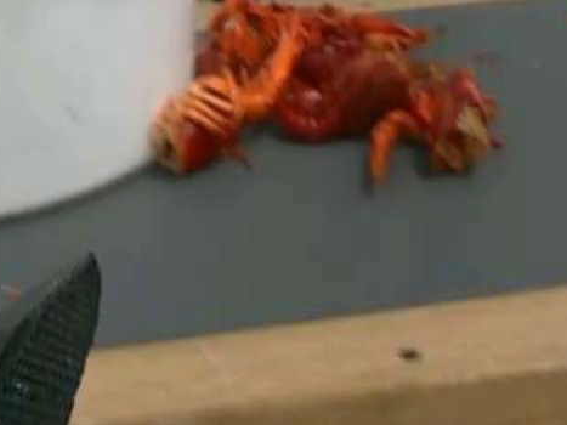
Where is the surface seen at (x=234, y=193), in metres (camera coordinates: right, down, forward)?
(-0.022, -0.006, 0.272)

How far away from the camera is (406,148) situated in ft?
0.97

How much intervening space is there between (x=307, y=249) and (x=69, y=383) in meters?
0.13

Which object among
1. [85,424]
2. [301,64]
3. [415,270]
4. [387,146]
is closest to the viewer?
[85,424]

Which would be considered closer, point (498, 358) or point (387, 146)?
point (498, 358)

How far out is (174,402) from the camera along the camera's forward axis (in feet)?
0.56

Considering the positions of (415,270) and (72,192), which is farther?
(72,192)

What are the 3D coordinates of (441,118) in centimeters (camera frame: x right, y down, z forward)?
(7.4, -3.3, 27.5)

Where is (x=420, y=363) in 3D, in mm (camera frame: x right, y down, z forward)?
(41, 33, 175)

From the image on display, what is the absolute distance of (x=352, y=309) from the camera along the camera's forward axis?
198mm

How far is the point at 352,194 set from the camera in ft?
0.86

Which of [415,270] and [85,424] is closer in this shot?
[85,424]

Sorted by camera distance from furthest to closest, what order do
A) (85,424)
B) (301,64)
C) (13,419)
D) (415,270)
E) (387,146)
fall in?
(301,64), (387,146), (415,270), (85,424), (13,419)

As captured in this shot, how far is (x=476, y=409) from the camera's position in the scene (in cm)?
17.1

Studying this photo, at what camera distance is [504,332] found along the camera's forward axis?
183 mm

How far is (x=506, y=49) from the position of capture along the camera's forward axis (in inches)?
16.99

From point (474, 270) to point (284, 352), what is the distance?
74 millimetres

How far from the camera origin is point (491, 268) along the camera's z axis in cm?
20.9

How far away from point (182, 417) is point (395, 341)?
0.218ft

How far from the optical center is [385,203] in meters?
0.26

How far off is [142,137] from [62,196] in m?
0.04

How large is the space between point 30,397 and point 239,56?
31.8cm

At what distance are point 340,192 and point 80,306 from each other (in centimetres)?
17.0
